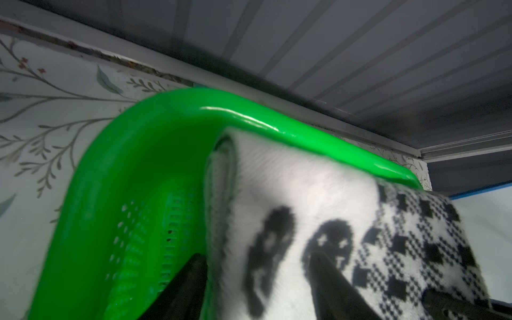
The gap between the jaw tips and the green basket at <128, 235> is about 2.9 in.
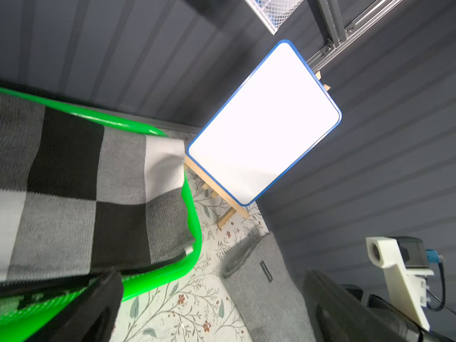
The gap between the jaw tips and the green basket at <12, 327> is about 8.2 in.
